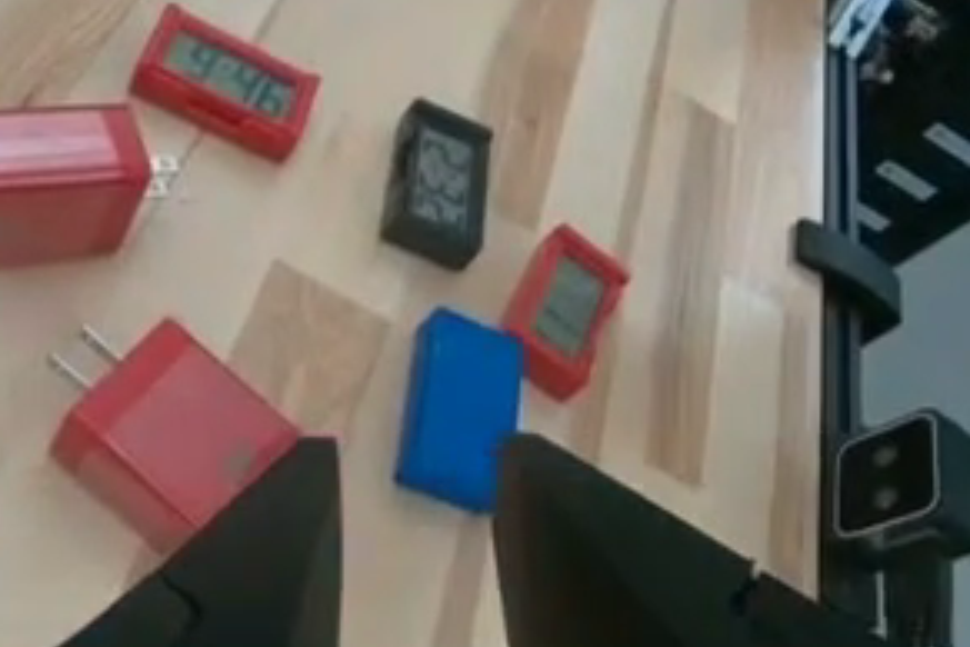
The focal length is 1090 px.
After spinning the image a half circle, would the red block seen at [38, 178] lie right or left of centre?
Right.
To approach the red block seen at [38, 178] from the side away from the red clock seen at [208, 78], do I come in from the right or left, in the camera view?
Left.
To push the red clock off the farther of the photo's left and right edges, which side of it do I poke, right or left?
Left.
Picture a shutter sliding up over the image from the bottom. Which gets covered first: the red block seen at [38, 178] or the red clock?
The red block.
